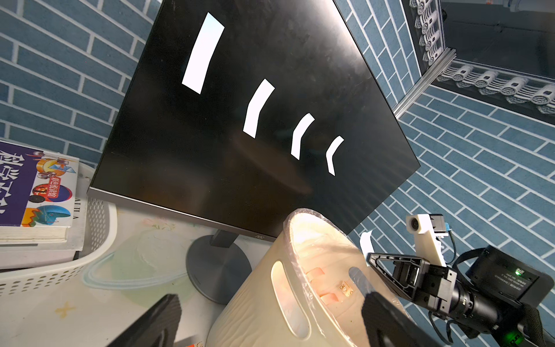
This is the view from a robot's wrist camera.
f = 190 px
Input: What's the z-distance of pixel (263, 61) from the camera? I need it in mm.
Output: Roughly 242 millimeters.
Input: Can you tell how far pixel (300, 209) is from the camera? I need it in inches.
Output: Pixel (300, 209) sits about 14.2 inches away.
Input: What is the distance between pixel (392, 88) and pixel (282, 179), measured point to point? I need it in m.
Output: Roughly 0.683 meters.
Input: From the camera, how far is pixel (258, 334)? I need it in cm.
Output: 26.5 centimeters, roughly.
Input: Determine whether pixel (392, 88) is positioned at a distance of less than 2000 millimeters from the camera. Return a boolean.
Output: true
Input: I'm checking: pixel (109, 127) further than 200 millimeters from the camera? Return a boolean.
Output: true
